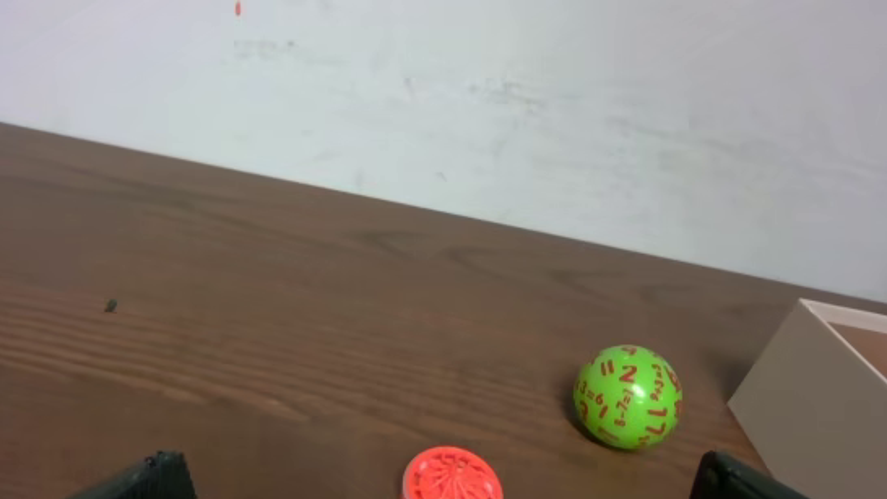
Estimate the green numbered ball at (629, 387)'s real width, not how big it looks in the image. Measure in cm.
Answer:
6.4cm
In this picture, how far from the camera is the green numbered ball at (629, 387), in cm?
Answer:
31.6cm
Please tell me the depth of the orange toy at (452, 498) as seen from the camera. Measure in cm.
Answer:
26.1cm
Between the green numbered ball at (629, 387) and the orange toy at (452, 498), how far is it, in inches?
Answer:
5.1in
